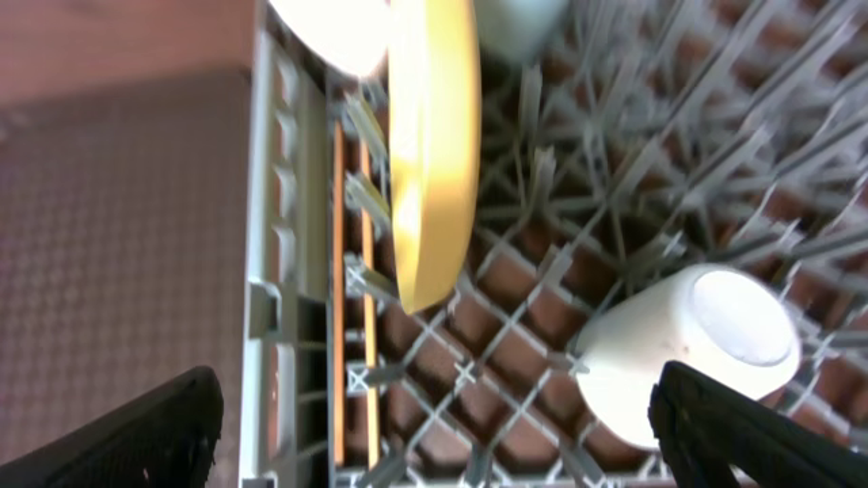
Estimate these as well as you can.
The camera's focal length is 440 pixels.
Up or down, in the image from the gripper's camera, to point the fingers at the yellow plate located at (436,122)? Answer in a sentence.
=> In the camera picture, the jaws need to travel toward the yellow plate located at (436,122) by going up.
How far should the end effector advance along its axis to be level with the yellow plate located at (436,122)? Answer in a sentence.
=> Depth-wise, along the approach, the yellow plate located at (436,122) lies in front of the fingers by 7 centimeters.
